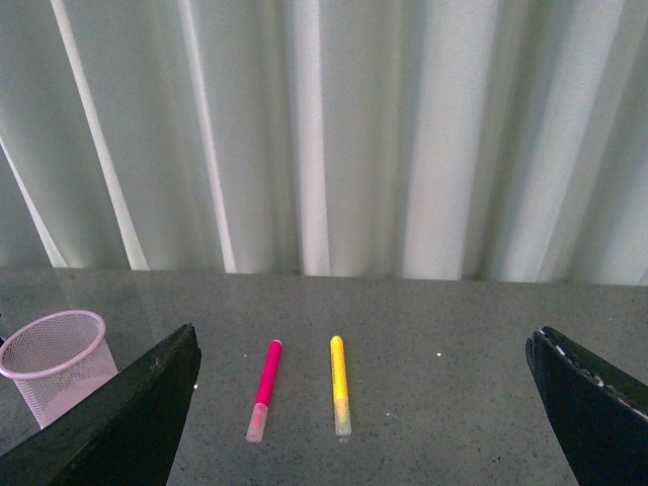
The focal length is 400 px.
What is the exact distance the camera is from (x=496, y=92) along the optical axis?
1.686 ft

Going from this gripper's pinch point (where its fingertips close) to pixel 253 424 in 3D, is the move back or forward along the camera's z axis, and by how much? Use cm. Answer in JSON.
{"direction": "forward", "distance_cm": 30.6}

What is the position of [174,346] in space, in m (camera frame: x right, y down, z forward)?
(-0.033, 0.021, 0.087)

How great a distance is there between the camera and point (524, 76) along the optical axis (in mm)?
512

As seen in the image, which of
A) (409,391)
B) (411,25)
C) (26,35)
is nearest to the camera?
(409,391)

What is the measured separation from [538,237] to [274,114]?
0.417 meters

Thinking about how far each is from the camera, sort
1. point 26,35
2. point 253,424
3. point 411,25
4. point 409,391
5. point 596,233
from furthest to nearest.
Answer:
point 596,233 → point 26,35 → point 411,25 → point 409,391 → point 253,424

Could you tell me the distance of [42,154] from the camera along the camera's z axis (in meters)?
0.588

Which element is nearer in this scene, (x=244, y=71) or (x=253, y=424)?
(x=253, y=424)

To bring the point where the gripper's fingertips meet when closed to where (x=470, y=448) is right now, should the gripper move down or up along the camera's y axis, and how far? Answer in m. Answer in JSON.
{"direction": "down", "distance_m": 0.170}

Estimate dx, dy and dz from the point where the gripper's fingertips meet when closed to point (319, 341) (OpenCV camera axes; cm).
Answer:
(-1.5, 9.8, 41.6)

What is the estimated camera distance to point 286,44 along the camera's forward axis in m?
0.505

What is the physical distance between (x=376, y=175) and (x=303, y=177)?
10.5 cm

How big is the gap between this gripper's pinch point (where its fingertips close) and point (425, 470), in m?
0.333

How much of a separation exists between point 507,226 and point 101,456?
629mm

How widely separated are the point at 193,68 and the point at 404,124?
0.918ft

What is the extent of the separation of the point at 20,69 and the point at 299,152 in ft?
1.255

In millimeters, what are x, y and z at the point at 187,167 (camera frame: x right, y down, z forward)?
(-211, -124, 620)

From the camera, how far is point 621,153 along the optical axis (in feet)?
1.808

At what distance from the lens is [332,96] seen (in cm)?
49.5

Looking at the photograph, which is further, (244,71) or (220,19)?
(244,71)

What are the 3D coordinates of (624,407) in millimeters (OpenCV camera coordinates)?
(53, 28, 71)

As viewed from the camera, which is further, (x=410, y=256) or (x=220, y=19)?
(x=410, y=256)

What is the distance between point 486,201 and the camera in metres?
0.605

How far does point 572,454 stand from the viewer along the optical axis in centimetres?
8.4

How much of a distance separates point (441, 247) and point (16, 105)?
0.625m

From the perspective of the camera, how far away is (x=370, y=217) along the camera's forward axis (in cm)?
61.3
